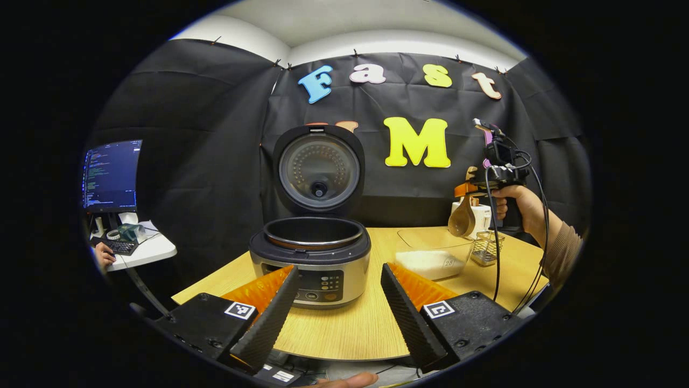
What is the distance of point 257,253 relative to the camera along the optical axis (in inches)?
8.62

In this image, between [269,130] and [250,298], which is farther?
[269,130]

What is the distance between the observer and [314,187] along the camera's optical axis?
0.41 metres

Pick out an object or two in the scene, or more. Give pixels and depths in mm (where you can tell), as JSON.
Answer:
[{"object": "rice cooker", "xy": [310, 257], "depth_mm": 220}, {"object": "tabletop", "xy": [350, 328]}]

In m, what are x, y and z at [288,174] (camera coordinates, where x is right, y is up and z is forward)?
(-0.136, 0.060, 0.401)

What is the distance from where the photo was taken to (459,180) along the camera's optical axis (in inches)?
27.84

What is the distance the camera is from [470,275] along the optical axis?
0.32 metres

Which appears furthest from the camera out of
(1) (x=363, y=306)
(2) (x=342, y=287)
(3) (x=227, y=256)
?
(3) (x=227, y=256)

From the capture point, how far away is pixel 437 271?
0.32 m

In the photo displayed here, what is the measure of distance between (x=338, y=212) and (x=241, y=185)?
0.71m

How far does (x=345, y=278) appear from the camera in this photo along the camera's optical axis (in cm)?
22.6

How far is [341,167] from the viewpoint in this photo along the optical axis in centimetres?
40.0

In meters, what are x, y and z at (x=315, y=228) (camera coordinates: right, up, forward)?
(-0.067, -0.088, 0.404)

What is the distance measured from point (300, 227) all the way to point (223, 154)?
2.409 ft

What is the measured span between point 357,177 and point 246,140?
2.652 feet

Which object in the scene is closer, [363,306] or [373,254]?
[363,306]

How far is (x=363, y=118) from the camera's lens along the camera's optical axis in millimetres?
824

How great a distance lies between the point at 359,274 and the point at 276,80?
140.4 cm
